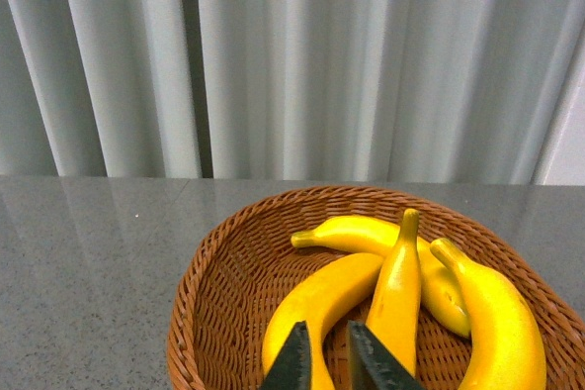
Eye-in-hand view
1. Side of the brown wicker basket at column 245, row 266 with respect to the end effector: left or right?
Left
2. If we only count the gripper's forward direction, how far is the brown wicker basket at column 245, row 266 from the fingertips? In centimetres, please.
Around 22.0cm
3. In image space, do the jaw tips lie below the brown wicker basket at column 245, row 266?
Yes
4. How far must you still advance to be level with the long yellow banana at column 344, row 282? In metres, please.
Around 0.172m
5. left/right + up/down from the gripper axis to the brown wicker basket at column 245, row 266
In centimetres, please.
Left by 4.2cm and down by 12.7cm
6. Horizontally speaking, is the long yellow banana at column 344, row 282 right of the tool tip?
Yes
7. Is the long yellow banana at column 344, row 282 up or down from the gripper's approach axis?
Down
